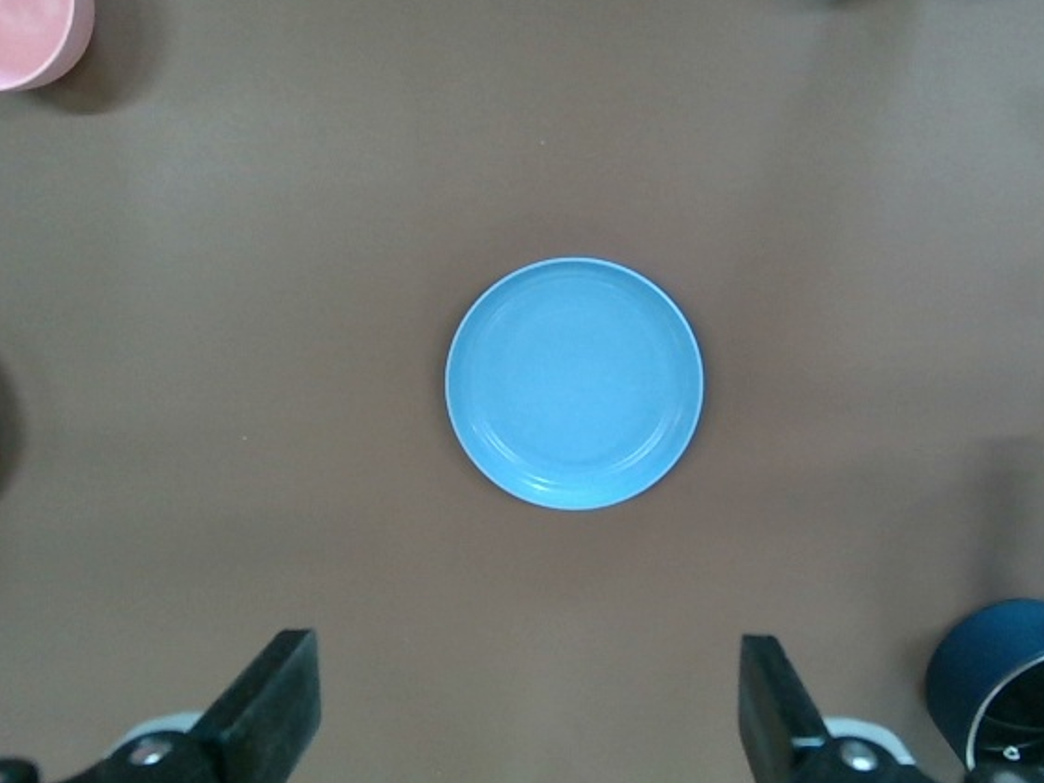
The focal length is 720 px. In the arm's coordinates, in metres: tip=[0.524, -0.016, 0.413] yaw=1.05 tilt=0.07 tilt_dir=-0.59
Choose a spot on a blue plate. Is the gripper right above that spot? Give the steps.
Blue plate: pixel (575, 360)
Going straight down, the gripper lands at: (567, 366)
Error right in the image ≈ 0.007 m
Error up in the image ≈ 0.004 m
Image right, in the arm's axes = (cos(yaw), sin(yaw)) = (cos(1.05), sin(1.05)) = (0.498, 0.867)
Image up, in the arm's axes = (-sin(yaw), cos(yaw)) = (-0.867, 0.498)
Move = error right * image right + error up * image up = 0.007 * (0.498, 0.867) + 0.004 * (-0.867, 0.498) = (0.000, 0.008) m
New position = tip + move = (0.524, -0.016) + (0.000, 0.008) = (0.524, -0.008) m
Distance to move = sqrt(0.000^2 + 0.008^2) = 0.008 m
Lined up (within 0.02 m)? 0.008 < 0.02, so yes
